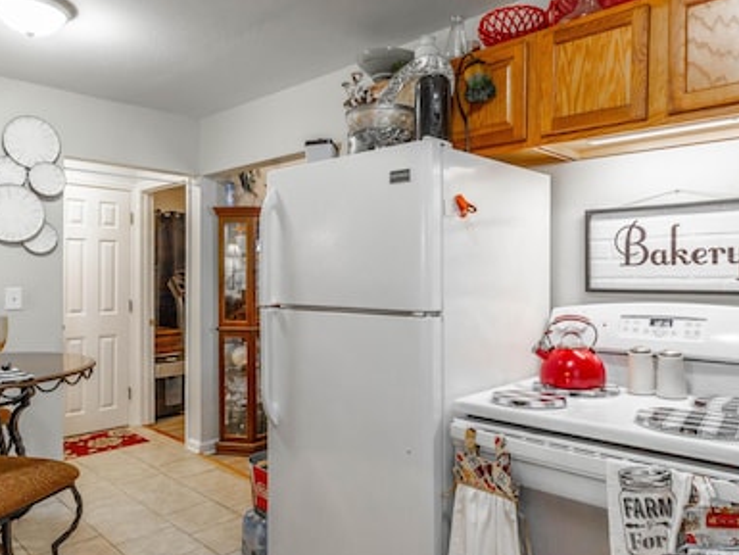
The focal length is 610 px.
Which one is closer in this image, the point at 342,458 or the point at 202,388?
the point at 342,458

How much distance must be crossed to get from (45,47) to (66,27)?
12.3 inches

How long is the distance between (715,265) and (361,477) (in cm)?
128

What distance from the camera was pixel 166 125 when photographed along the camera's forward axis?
4.02 metres

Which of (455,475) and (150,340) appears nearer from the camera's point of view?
(455,475)

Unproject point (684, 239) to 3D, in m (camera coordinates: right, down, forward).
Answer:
(1.01, -0.12, 1.98)

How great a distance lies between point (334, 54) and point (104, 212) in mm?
2703

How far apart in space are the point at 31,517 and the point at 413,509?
2453mm

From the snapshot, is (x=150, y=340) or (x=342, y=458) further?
(x=150, y=340)

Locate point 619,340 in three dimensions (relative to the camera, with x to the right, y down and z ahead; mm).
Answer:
(827, 215, 2026)

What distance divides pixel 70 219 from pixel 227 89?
74.4 inches

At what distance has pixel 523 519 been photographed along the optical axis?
1570 mm

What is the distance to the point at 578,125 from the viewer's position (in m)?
1.88

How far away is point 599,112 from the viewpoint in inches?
72.1

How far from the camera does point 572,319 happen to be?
214 centimetres

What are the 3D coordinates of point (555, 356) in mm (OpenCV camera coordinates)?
(598, 257, 1956)

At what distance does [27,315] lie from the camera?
3.37 metres

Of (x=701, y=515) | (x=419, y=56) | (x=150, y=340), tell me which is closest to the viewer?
(x=701, y=515)

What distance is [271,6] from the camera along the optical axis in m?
2.46

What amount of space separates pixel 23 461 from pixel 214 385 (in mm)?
2200

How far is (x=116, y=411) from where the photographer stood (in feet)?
15.9

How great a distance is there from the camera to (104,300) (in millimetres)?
4767

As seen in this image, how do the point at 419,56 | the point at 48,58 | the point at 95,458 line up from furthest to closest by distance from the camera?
the point at 95,458
the point at 48,58
the point at 419,56
